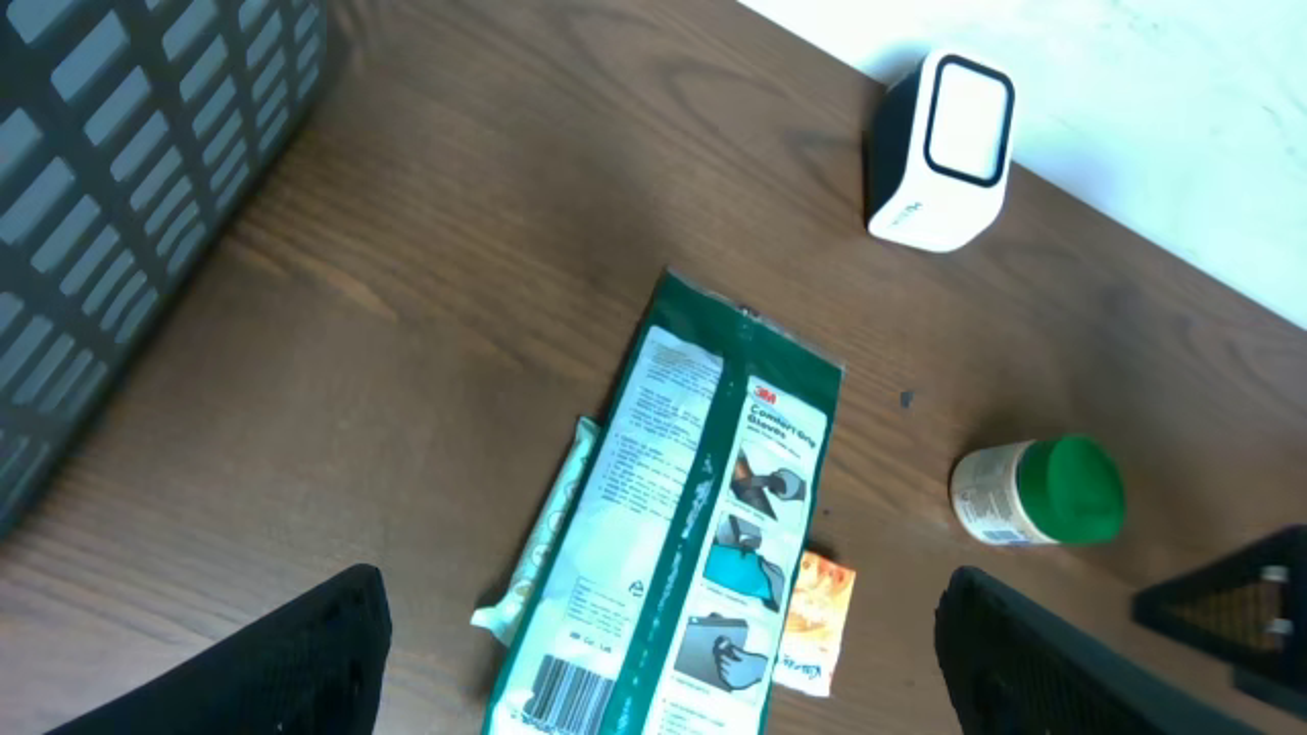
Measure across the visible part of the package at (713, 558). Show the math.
True size ≈ 13.0 cm
Opposite edges: (576, 502), (791, 590)
Apparent size = √((791 − 576)² + (590 − 502)²) = 232 px
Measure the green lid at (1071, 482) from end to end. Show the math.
True size ≈ 6.4 cm
Opposite edges: (1071, 437), (1071, 542)
Apparent size = 542 − 437 = 105 px
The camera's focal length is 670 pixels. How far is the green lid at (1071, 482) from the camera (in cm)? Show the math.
Distance = focal length × true size / apparent size = 670 × 6.4 / 105 = 40.8 cm
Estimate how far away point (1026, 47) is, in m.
0.499
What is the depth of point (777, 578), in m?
0.368
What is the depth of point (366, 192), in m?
0.383
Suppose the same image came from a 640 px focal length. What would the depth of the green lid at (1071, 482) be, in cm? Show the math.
Distance = focal length × true size / apparent size = 640 × 6.4 / 105 = 39.0 cm
